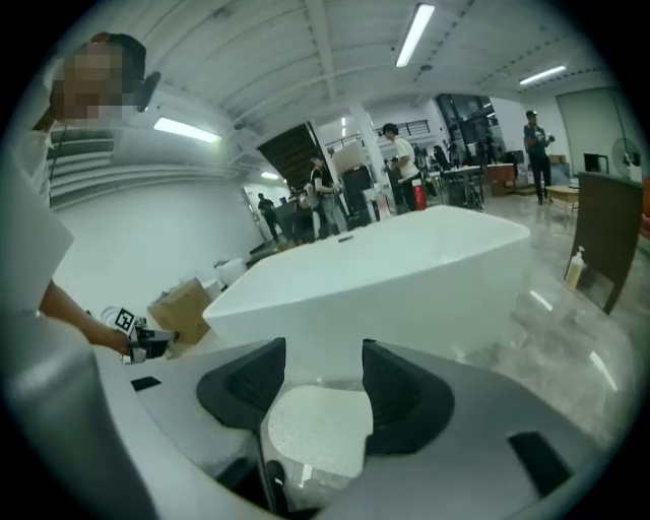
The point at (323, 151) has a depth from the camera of 2.999 m.
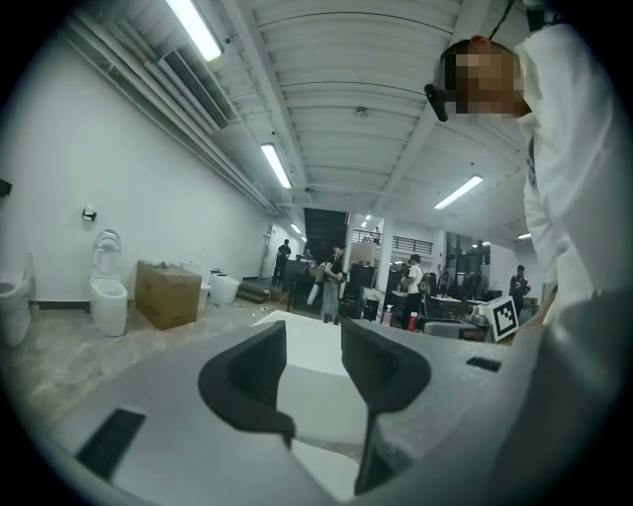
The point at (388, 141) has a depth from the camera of 1.711 m.
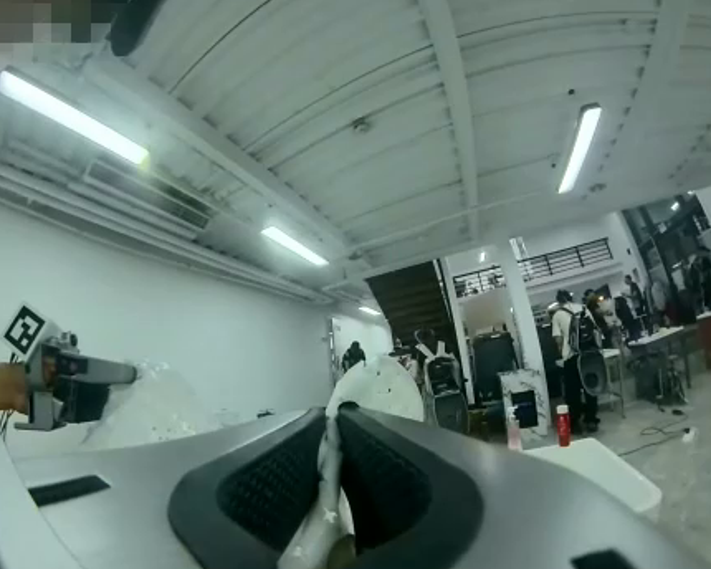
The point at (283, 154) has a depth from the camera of 1.945 m.
